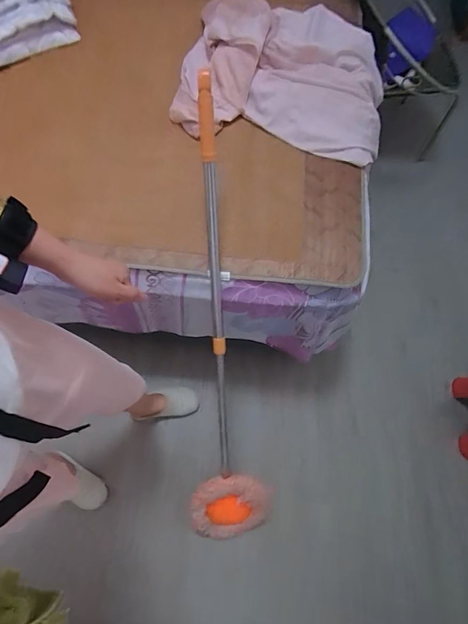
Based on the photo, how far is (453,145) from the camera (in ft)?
4.710

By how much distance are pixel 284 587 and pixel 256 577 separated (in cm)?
9.4

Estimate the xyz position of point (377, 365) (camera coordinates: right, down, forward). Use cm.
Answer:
(55.4, 21.0, 138.8)

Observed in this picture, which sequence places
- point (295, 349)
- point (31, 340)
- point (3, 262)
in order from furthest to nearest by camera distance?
1. point (295, 349)
2. point (31, 340)
3. point (3, 262)

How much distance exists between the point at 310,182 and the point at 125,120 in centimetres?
61.9

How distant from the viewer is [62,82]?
1.158 m

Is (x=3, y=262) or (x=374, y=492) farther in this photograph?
(x=374, y=492)

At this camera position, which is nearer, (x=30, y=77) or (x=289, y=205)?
(x=289, y=205)

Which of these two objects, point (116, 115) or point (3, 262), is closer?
point (3, 262)

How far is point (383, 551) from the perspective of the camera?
115.5 cm

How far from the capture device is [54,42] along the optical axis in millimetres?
975

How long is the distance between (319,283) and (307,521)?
93.4cm

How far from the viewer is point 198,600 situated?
1059 millimetres

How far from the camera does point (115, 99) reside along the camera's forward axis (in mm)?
1132

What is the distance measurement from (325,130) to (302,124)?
2.23 inches

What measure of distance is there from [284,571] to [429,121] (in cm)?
160.8

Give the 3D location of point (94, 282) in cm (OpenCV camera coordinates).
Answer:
(-17.6, -3.6, 43.7)

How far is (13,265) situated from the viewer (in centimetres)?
37.4

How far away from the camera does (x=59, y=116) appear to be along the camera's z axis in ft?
3.601

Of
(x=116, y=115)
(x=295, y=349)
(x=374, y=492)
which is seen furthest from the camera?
(x=374, y=492)

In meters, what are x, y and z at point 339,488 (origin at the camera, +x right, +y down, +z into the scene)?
(0.385, 0.646, 1.275)

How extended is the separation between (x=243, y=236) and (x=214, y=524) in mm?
835

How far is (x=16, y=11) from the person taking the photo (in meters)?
0.901
